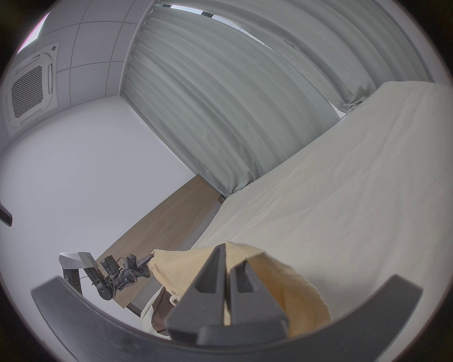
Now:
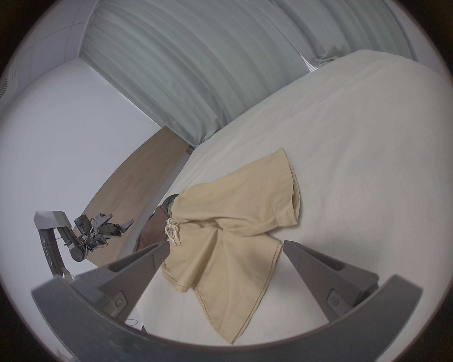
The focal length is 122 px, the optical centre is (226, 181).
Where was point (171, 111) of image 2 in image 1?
[205, 160]
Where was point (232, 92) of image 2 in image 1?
[264, 146]
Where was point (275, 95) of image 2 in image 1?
[309, 149]
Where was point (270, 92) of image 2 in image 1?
[303, 145]
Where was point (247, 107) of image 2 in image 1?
[279, 160]
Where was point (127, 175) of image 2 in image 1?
[157, 221]
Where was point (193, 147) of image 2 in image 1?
[224, 196]
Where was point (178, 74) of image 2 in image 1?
[212, 127]
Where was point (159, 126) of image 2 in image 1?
[193, 174]
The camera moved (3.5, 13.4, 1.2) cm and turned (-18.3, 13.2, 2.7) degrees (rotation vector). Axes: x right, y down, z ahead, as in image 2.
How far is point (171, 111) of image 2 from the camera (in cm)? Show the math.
In image 1: (205, 160)
Lens distortion: too large to triangulate
Depth by eye ~ 116.1 cm
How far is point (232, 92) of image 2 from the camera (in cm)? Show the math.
In image 1: (264, 146)
Lens distortion: too large to triangulate
Depth by eye ~ 92.9 cm
